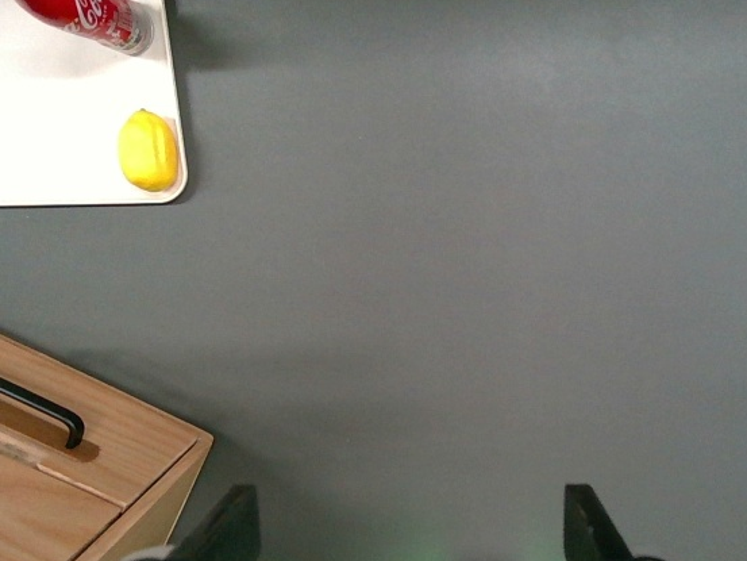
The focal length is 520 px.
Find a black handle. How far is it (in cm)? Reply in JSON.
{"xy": [68, 417], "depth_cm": 52.4}
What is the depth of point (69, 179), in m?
0.577
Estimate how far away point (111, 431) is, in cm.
57.5
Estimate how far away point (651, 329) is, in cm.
61.8
